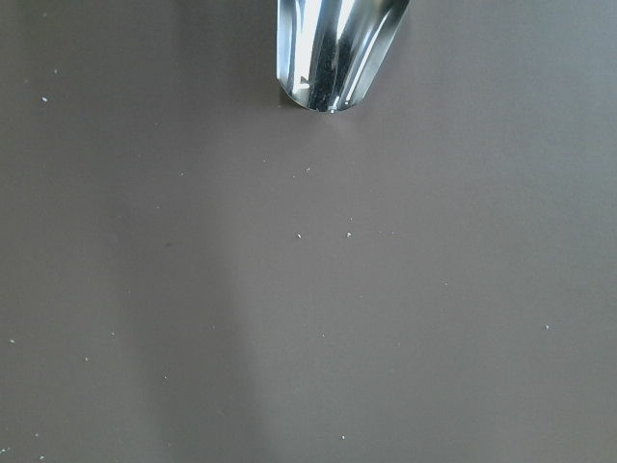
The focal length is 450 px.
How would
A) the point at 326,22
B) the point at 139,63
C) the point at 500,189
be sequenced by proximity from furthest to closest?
the point at 500,189
the point at 139,63
the point at 326,22

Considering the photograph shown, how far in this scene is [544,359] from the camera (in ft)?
1.276

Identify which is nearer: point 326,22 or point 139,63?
point 326,22

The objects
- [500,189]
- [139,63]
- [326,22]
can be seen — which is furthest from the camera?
[500,189]

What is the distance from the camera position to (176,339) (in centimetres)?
37.5

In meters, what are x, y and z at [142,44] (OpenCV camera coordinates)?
(-0.130, -0.144, 0.345)

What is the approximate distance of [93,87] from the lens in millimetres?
348

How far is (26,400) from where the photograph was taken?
1.236 feet

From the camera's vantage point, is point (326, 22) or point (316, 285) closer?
point (326, 22)

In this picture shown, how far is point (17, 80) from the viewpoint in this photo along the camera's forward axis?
345mm

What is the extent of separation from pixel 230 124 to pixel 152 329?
181 mm

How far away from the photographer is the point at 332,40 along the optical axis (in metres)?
0.325

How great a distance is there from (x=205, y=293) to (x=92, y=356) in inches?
4.33

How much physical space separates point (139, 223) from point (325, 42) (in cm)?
20.2

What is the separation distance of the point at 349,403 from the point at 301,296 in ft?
0.343

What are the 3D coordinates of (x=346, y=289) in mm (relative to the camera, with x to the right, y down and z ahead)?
(31, 50, 375)

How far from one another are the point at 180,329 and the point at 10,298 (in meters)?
0.141

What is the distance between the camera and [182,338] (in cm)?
37.5

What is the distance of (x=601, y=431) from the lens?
400mm

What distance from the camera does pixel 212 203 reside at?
36.2cm

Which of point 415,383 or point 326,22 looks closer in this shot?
point 326,22

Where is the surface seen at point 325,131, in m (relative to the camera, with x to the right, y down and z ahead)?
(0.013, -0.079, 0.359)

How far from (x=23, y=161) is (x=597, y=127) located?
465mm
